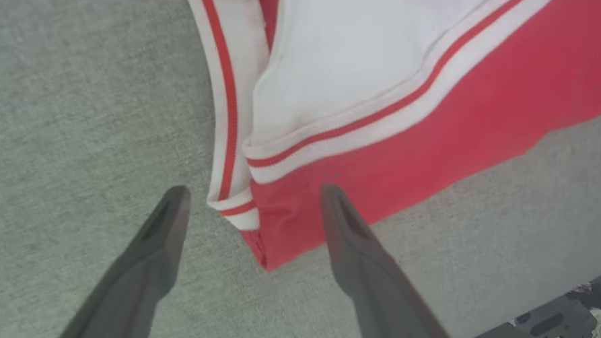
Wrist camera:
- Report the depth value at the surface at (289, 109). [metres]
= 0.113
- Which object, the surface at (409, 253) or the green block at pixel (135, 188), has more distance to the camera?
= no green block in view
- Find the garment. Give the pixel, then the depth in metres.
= (445, 93), 0.129 m
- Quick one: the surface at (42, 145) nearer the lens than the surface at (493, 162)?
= yes
